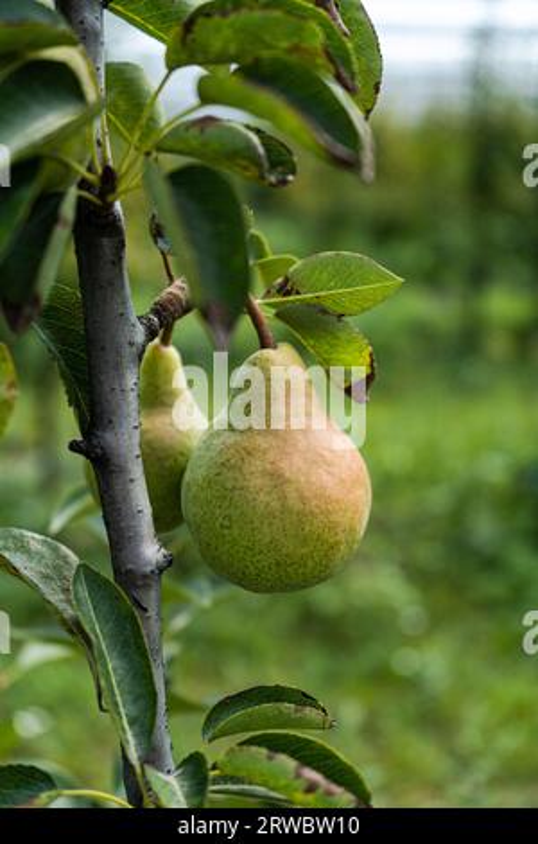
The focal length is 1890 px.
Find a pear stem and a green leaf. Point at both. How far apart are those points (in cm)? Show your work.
Pear stem: pixel (260, 324), depth ≈ 80.0 cm
Green leaf: pixel (119, 659), depth ≈ 70.9 cm
Gap across the image ≈ 14.1 cm
Depth gap = 80.0 − 70.9 = 9.1 cm
Distance = √(gap across the image² + depth gap²) = √(14.1² + 9.1²) = 16.8 cm
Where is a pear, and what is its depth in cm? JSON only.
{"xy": [277, 489], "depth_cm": 77.8}
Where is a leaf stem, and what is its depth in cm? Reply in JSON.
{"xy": [142, 126], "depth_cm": 69.6}
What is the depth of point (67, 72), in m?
0.647
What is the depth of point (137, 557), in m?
0.727
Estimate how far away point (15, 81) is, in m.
0.641
